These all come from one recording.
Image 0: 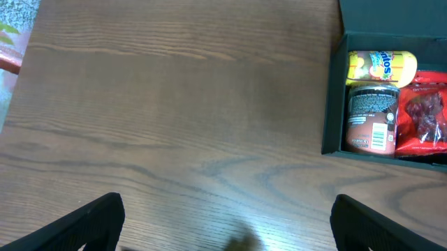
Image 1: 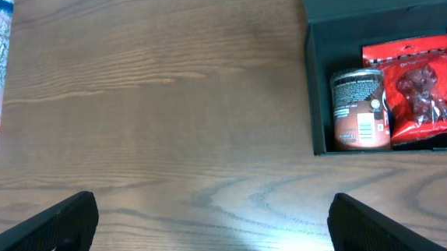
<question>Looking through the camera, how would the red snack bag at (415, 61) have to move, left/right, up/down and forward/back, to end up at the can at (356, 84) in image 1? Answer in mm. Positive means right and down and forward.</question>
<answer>-86, +33, -13</answer>
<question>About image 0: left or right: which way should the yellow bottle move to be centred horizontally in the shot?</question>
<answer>left</answer>
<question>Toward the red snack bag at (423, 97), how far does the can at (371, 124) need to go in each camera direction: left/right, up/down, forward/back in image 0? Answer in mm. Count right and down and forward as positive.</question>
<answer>+91, -40, +21</answer>
